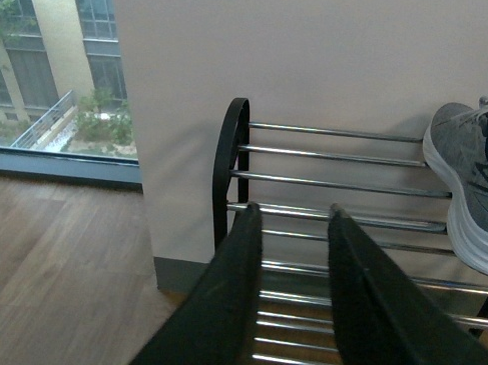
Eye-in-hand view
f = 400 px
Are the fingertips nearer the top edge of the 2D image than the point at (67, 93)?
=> no
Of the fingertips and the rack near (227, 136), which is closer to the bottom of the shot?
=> the fingertips
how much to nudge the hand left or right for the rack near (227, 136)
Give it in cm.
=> 3.9 centimetres left
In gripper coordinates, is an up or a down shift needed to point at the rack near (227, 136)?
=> down
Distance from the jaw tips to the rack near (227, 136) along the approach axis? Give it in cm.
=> 31.3 centimetres
